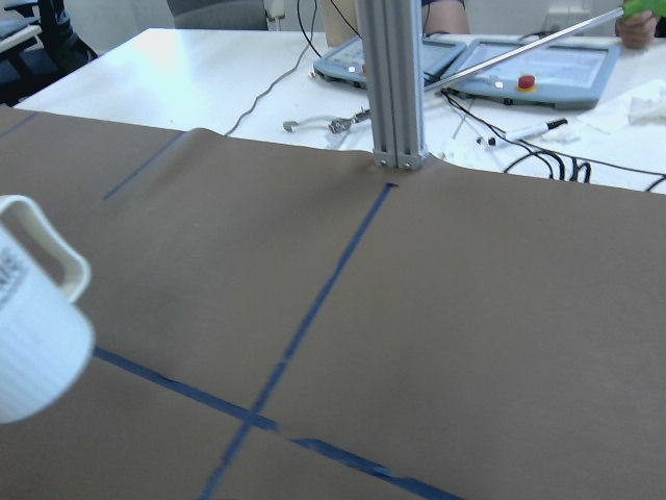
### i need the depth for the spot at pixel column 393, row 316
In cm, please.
47.1 cm.

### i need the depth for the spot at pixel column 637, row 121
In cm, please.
81.4 cm.

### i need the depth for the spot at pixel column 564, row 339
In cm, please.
42.4 cm.

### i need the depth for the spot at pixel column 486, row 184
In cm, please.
59.2 cm.

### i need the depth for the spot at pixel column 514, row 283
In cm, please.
47.7 cm.

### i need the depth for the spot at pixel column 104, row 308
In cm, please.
53.9 cm.

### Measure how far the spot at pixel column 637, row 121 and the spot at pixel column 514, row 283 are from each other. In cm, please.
53.8 cm.

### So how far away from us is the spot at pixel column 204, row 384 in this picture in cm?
44.5 cm.

